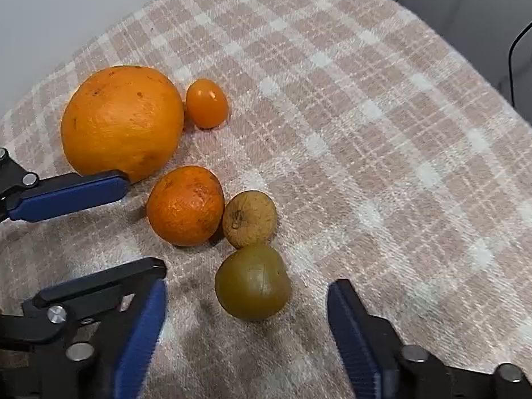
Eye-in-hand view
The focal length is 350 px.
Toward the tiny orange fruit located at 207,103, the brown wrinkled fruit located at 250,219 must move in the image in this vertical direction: up.
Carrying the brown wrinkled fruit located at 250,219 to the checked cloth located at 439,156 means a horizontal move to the right in the frame.
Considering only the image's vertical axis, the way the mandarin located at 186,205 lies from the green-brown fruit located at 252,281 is up.
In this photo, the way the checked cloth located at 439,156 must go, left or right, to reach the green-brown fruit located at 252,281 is left.
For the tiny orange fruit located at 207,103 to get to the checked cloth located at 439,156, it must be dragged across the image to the right.
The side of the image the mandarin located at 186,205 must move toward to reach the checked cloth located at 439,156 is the right.
